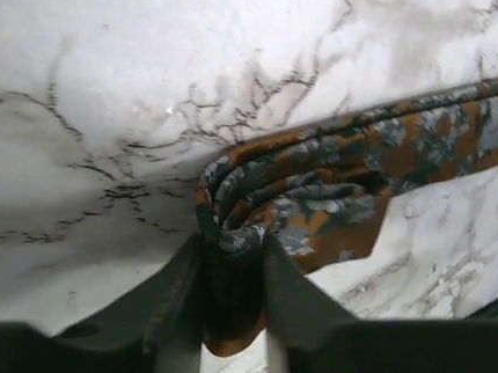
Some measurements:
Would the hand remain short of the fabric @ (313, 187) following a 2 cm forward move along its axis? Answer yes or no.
Yes

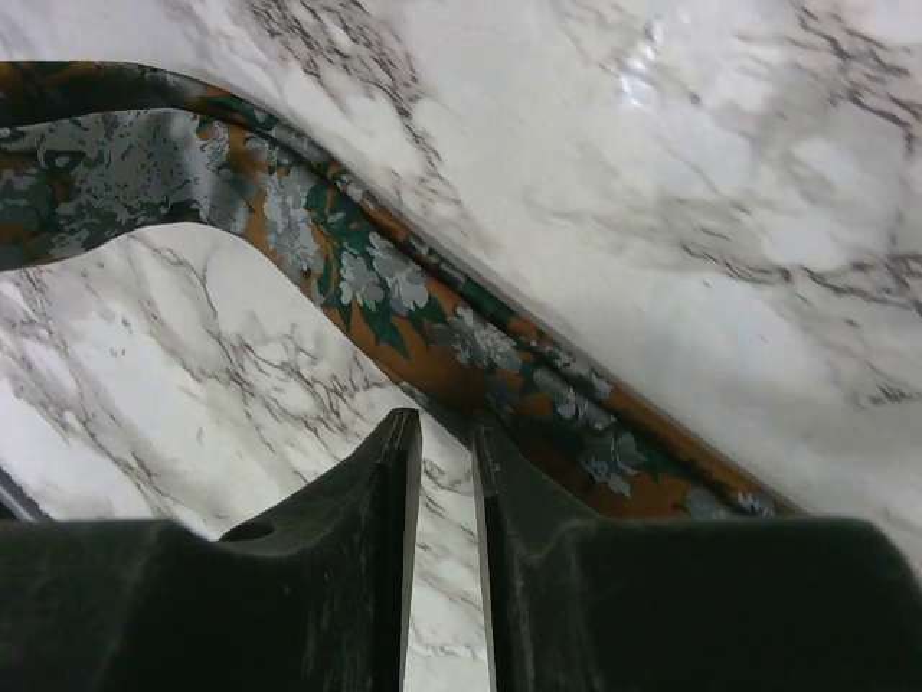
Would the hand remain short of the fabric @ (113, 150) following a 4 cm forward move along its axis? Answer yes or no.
Yes

